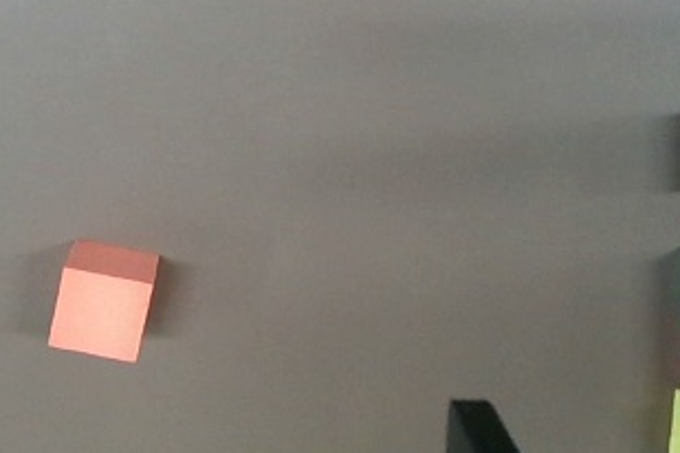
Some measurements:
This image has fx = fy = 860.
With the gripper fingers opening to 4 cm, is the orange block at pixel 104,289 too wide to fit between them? Yes.
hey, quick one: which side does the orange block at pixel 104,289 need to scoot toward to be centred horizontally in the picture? Right.
